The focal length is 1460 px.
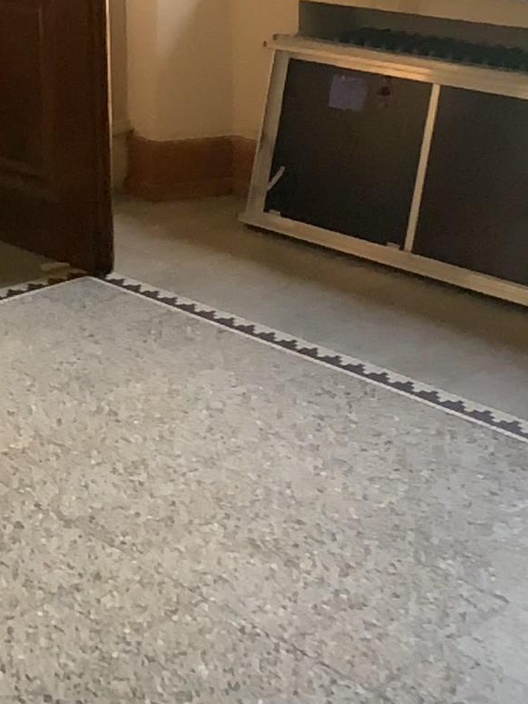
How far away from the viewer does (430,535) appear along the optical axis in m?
3.07

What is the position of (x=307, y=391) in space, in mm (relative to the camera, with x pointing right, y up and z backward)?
(110, -97, -3764)

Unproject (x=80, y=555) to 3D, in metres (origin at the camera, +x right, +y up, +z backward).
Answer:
(-0.36, -0.40, -2.96)

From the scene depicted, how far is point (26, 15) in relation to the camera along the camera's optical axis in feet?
14.7

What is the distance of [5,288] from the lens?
443 centimetres

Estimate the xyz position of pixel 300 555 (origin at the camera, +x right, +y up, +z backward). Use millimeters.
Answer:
(71, -397, -2983)

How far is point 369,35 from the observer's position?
4794 mm

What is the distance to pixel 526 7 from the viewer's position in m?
4.50

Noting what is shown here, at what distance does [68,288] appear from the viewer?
4.44 meters

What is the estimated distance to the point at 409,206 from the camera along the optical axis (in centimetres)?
465

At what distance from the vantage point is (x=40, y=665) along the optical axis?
261 cm

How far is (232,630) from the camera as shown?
2723mm
